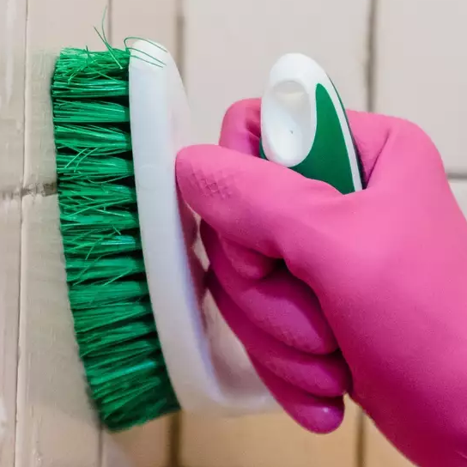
the green brush bristle measured length (centimetres):
12.5
estimated 3D distance, the white brush handle at <173, 234> to the green brush bristle at <106, 238> (centimetres):
2.2
depth of the scrub brush (centimetres):
92.1
